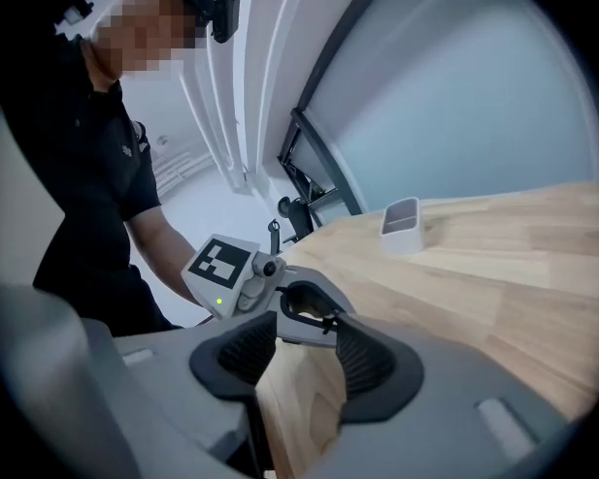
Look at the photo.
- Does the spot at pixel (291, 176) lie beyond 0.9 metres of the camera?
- yes
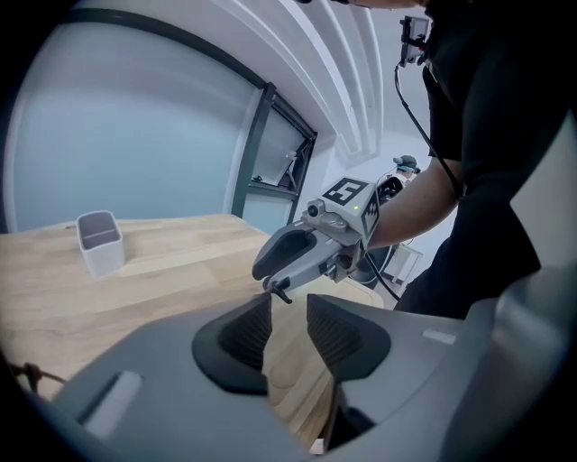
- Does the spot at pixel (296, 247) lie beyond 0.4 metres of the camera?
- no
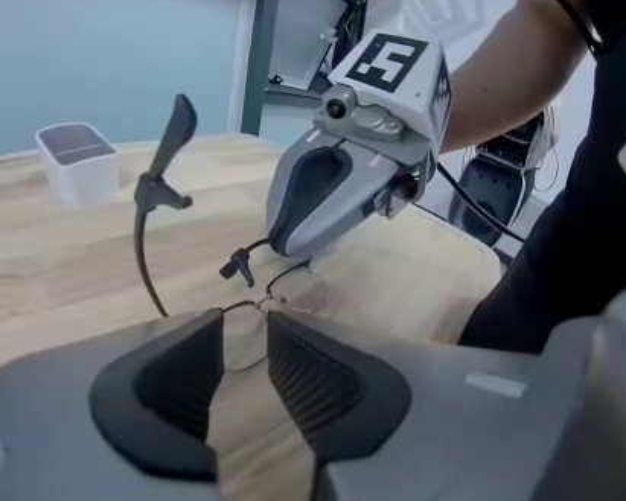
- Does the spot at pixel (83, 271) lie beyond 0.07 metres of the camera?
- yes
